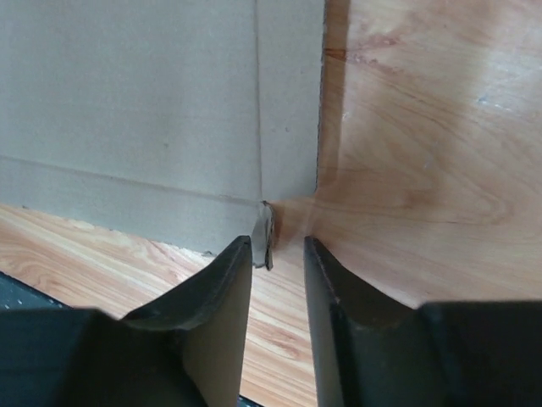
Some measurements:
The spot at (389, 53) sits 108 millimetres from the camera.
The z-distance from the camera to the spot at (509, 174) is 109 millimetres.
From the viewpoint of this photo, the spot at (145, 349) is 44 millimetres away.
Comparing the spot at (52, 126) and the spot at (439, 347), the more distant object is the spot at (52, 126).
The distance between the lens and the spot at (35, 255) is 241 millimetres.
Along the camera's viewing axis, the spot at (362, 107) is 118 millimetres out.
Measured point to point, the spot at (439, 347) and the spot at (509, 174) are 100 millimetres apart.
